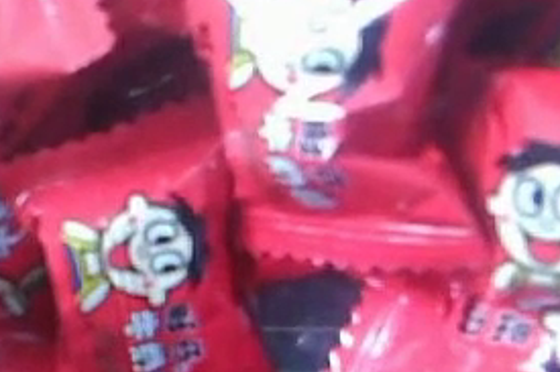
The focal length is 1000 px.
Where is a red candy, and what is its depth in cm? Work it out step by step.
Position in the image: (153, 320)
Opposite edges: (58, 307), (230, 267)
Apparent size = √((230 − 58)² + (307 − 267)²) = 177 px
Physical size ≈ 2.1 cm
Distance from the camera = focal length × physical size ÷ apparent size = 1000 × 2.1 ÷ 177 = 11.9 cm
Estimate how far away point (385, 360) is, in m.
0.115
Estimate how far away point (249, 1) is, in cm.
9.5
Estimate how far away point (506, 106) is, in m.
0.096
